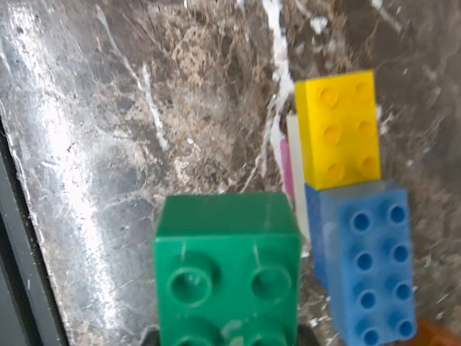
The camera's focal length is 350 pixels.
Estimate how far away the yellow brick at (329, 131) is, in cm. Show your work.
Actual size ≈ 3.5 cm
Opposite edges: (301, 135), (377, 126)
Size in the image = √((377 − 301)² + (135 − 126)²) = 77 px
Distance = focal length × actual size ÷ size in the image = 350 × 3.5 ÷ 77 = 15.9 cm
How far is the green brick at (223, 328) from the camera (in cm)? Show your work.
Actual size ≈ 3.1 cm
Opposite edges: (160, 328), (296, 328)
Size in the image = 296 − 160 = 136 px
Distance = focal length × actual size ÷ size in the image = 350 × 3.1 ÷ 136 = 8.0 cm
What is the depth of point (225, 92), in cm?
21.0
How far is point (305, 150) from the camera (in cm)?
17.0
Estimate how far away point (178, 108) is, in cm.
20.7
